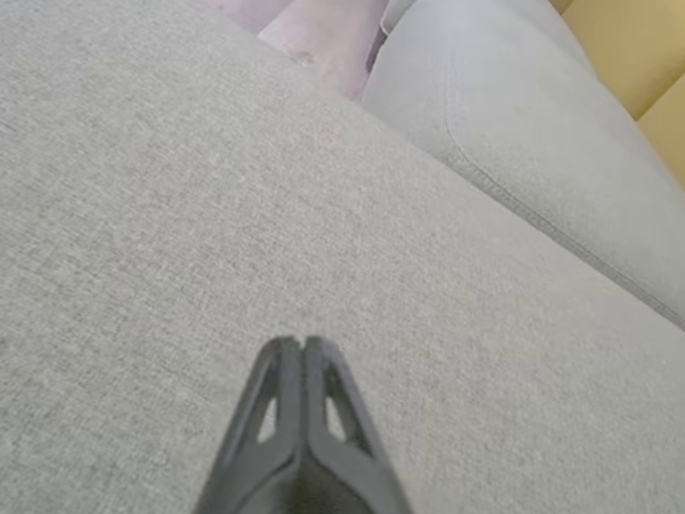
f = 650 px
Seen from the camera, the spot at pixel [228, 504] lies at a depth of 69 mm.
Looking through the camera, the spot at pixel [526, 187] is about 662 mm away.
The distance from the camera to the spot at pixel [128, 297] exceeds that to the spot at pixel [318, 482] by 114 mm.
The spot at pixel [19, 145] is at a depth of 207 mm.
